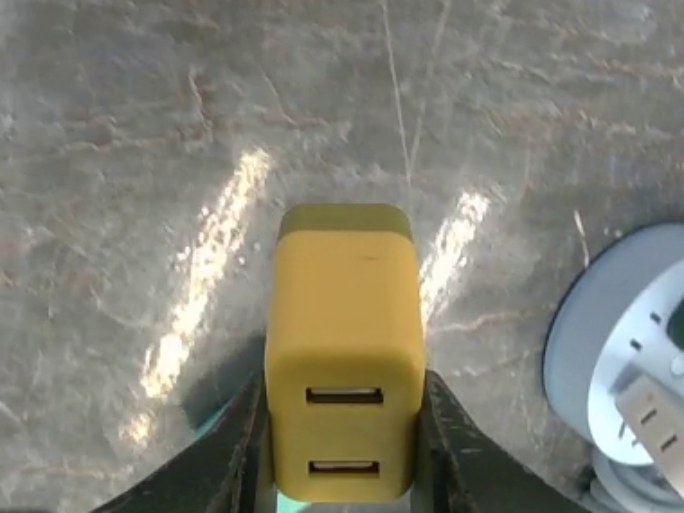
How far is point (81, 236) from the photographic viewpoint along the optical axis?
198mm

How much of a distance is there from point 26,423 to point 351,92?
0.140 metres

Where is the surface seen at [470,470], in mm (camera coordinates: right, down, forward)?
(16, 27, 88)

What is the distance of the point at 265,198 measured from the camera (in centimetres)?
21.5

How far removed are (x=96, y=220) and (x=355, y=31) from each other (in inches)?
3.59

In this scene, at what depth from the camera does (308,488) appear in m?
0.126

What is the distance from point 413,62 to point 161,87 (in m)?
0.076

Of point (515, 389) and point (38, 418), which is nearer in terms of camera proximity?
point (38, 418)

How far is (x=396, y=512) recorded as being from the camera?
29.2cm

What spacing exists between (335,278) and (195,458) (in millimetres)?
44

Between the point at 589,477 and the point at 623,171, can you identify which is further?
the point at 589,477

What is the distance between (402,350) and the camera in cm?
11.6

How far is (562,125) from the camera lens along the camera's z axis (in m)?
0.249

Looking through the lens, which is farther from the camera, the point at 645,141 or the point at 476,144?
the point at 645,141

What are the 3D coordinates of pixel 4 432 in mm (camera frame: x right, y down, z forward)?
(-102, 53, 211)

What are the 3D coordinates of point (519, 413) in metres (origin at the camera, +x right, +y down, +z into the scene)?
(0.076, 0.067, 0.298)

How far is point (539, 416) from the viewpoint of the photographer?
30.4cm

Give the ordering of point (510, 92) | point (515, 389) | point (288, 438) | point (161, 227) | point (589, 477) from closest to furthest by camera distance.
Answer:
point (288, 438)
point (161, 227)
point (510, 92)
point (515, 389)
point (589, 477)

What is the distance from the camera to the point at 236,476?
0.287 ft

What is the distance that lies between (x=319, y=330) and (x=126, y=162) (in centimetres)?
10.2

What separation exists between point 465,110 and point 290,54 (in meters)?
0.062

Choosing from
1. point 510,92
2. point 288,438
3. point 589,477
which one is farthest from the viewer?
point 589,477

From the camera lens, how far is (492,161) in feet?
0.796
